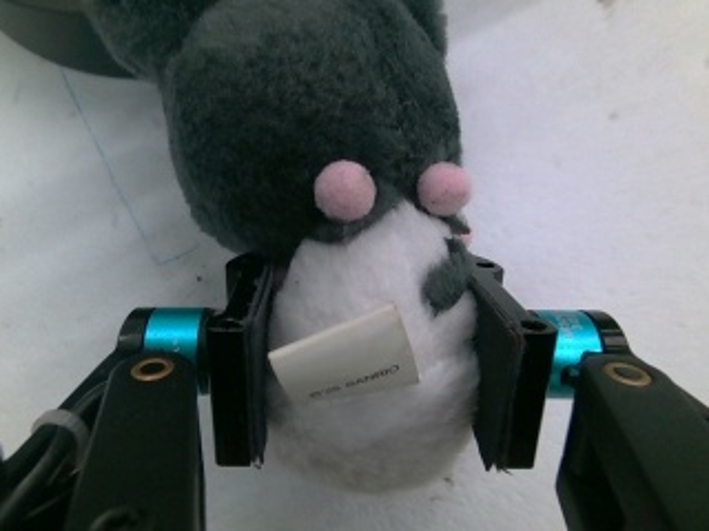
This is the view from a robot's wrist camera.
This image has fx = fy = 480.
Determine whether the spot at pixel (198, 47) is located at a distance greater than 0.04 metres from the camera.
yes
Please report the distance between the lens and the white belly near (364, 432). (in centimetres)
7.5 centimetres
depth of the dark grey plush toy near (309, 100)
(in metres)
0.066 metres
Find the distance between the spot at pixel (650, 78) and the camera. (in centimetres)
15.3 centimetres
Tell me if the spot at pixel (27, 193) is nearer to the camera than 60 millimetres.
no
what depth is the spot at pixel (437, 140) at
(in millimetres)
75 millimetres
